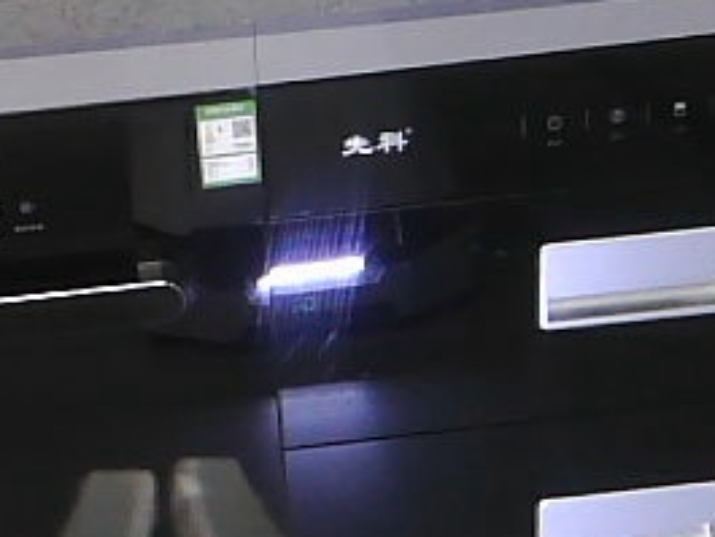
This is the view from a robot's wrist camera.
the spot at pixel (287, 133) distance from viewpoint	99.4 centimetres
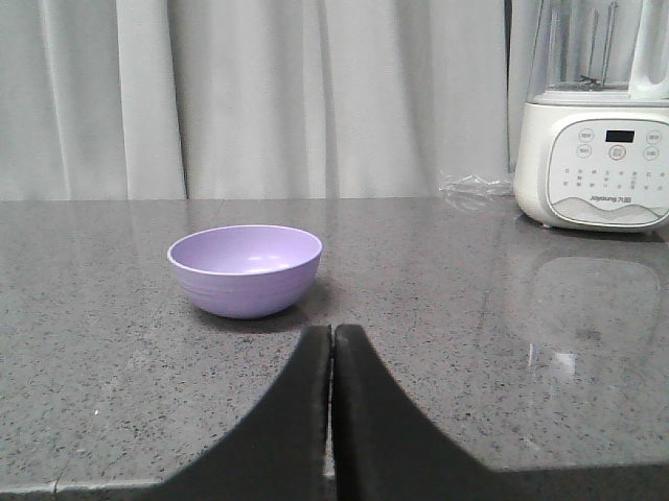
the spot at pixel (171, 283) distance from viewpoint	52.9 centimetres
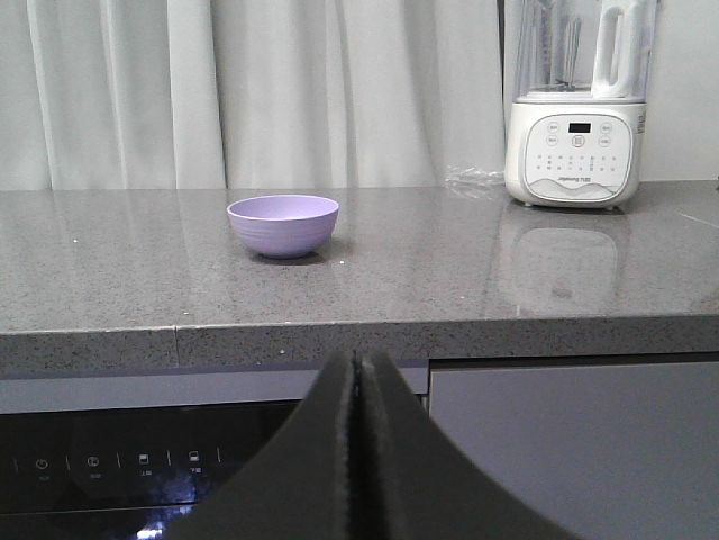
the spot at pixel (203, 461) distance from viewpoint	54.7 centimetres
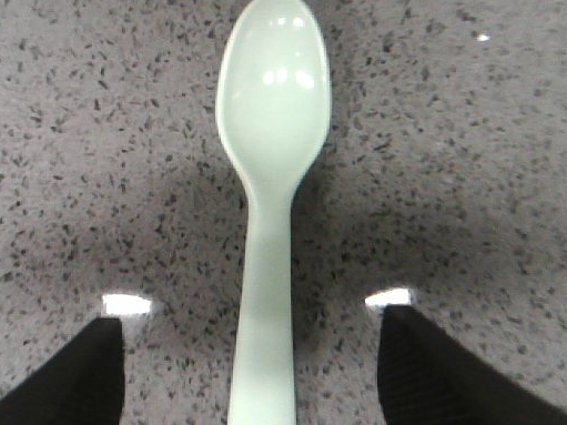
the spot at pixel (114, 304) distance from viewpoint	17.6 centimetres
